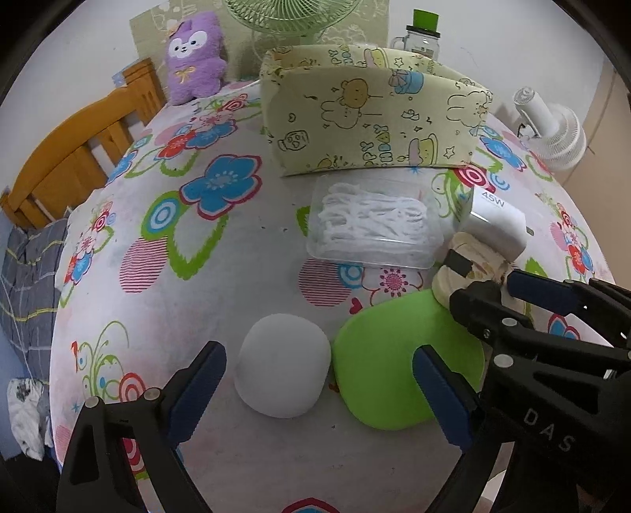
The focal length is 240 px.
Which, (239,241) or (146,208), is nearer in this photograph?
(239,241)

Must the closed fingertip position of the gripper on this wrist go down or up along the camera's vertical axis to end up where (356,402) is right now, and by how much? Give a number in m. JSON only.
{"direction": "down", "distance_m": 0.031}

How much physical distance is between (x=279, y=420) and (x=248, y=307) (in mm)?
71

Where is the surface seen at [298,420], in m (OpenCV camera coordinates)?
(-0.011, 0.078, 0.115)

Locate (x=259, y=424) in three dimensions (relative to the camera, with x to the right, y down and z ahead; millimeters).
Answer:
(-33, 82, 113)

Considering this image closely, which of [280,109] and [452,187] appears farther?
[452,187]

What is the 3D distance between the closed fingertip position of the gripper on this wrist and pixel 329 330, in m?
0.011

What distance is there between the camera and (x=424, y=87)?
125mm

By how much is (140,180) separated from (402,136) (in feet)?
0.975

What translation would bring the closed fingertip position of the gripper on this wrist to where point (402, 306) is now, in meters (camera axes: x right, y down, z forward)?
(0.049, -0.017, 0.006)

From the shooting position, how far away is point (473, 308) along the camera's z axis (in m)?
0.105

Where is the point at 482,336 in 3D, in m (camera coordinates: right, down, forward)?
(0.074, 0.027, 0.089)

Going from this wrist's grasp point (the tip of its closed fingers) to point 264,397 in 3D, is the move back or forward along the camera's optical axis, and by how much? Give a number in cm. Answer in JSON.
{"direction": "back", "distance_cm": 2.4}

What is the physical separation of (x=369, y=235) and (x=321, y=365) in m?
0.084

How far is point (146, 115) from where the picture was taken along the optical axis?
1.260ft

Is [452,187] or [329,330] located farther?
[452,187]

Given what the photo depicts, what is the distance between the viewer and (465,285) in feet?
0.428

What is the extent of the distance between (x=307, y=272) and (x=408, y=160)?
142mm

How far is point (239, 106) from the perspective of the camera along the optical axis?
301 millimetres

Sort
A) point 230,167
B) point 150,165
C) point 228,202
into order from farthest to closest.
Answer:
point 150,165 → point 230,167 → point 228,202

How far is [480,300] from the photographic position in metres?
0.100

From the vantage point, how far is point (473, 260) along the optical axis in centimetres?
14.2

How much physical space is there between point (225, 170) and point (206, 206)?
0.052m

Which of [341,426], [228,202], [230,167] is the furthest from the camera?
[230,167]

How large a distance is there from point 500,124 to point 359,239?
1.459 ft

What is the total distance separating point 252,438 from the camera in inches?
4.30

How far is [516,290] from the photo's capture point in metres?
0.121
